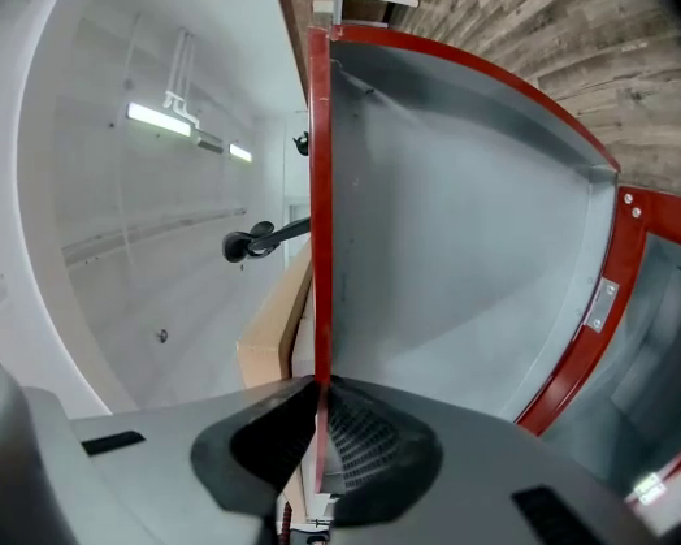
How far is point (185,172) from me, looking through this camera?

About 284.6 centimetres from the camera.

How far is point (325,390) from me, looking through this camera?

About 10.3 centimetres from the camera.

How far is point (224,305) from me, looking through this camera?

About 470.8 centimetres from the camera.

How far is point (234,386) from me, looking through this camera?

About 488.2 centimetres from the camera.

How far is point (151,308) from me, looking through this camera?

About 229.0 centimetres from the camera.

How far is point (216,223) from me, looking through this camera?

About 418.8 centimetres from the camera.

